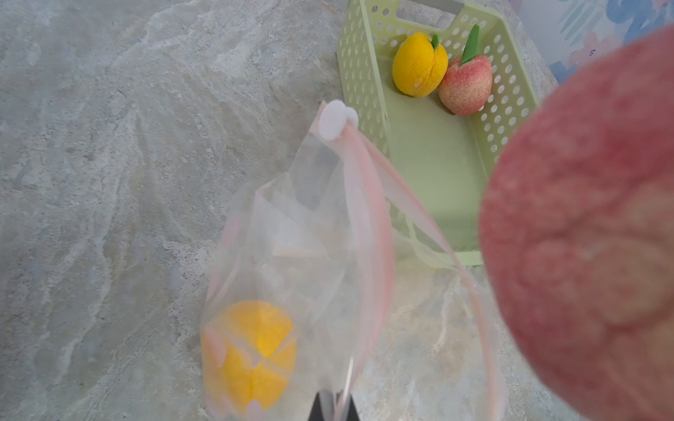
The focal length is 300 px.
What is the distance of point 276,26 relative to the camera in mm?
365

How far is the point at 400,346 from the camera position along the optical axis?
277 mm

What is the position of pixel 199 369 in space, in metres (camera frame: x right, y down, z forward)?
(-0.103, 0.112, 0.215)

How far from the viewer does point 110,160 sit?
246mm

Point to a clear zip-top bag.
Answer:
[306,238]

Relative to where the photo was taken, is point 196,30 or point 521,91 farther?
point 521,91

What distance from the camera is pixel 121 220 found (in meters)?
0.233

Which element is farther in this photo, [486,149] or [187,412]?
[486,149]

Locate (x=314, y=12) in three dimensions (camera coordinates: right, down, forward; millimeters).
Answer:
(-29, -234, 398)

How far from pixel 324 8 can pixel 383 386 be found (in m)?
0.424

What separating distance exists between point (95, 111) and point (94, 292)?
14.4cm

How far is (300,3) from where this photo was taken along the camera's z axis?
39.5 cm

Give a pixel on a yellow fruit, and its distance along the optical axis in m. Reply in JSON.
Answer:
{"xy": [418, 66], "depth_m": 0.365}

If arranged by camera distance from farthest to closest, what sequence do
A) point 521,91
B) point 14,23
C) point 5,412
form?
1. point 521,91
2. point 14,23
3. point 5,412

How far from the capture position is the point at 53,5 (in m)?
0.279

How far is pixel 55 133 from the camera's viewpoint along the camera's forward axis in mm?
240

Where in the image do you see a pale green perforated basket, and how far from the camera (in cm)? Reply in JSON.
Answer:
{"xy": [369, 55], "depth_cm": 29.0}

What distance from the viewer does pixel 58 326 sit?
0.644 ft

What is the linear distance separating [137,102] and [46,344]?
192mm

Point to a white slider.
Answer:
[334,118]

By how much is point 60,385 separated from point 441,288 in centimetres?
32.1
